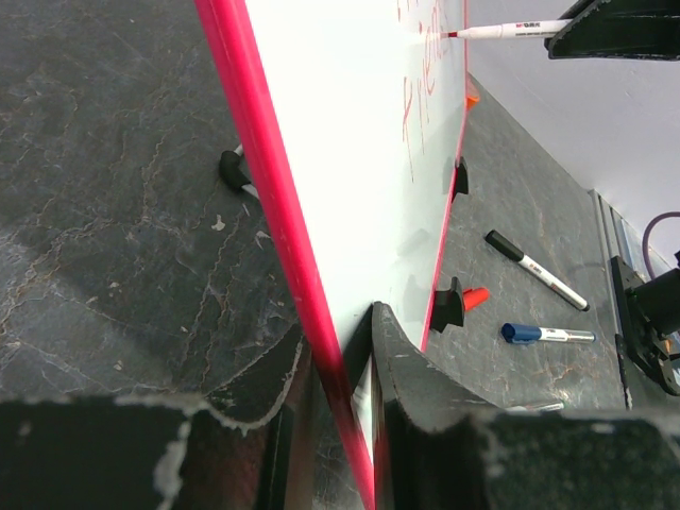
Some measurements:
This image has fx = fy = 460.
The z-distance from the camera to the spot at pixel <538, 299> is 0.41 m.
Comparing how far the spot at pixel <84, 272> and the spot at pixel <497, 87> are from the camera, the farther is the spot at pixel <497, 87>.
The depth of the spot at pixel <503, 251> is 0.42 m.
